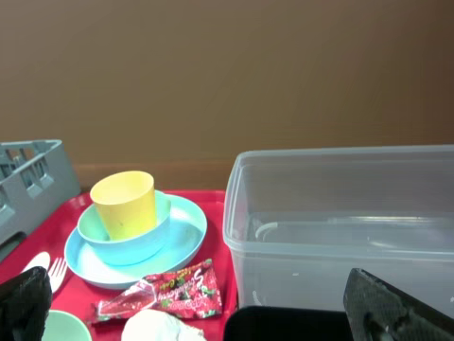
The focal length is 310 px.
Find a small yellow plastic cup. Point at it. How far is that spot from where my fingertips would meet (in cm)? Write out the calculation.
Where the fingertips would meet: at (197, 282), depth: about 9.5 cm
Small yellow plastic cup: at (123, 190), depth: about 35.5 cm
Forward = object depth - fingertip depth = 35.5 - 9.5 = 26.0 cm
Right of the fingertips: about -8.6 cm
Down from the fingertips: about -1.0 cm
Straight-line distance = sqrt(forward^2 + right^2 + down^2) = sqrt(26.0^2 + (-8.6)^2 + (-1.0)^2) = 27.4 cm
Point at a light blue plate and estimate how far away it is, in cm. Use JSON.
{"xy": [107, 276], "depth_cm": 34.8}
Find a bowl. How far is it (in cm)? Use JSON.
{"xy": [123, 251], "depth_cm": 34.6}
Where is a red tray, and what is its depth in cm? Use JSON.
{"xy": [78, 294], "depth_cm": 34.1}
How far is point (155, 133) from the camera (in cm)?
63.8
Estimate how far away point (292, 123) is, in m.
0.58
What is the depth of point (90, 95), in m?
0.63
